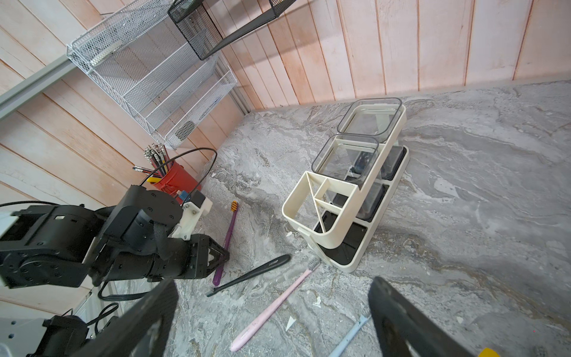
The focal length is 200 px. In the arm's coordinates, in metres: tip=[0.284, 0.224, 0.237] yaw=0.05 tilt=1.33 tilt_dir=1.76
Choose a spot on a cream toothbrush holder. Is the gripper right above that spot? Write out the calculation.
Cream toothbrush holder: at (340, 228)
Where the gripper would land: below the image
Error right in the image ≈ 0.017 m
Error up in the image ≈ 0.100 m
Image right, in the arm's axes = (cos(yaw), sin(yaw)) = (cos(0.05), sin(0.05)) = (0.999, 0.050)
Image up, in the arm's axes = (-sin(yaw), cos(yaw)) = (-0.050, 0.999)
Move = error right × image right + error up × image up = 0.017 × (0.999, 0.050) + 0.100 × (-0.050, 0.999) = (0.012, 0.101) m
Target = tip + move = (0.284, 0.224) + (0.012, 0.101) = (0.296, 0.325) m
Length of the move = √(0.012² + 0.101²) = 0.102 m
Lined up (within 0.02 m)? 0.102 ≥ 0.02, so no
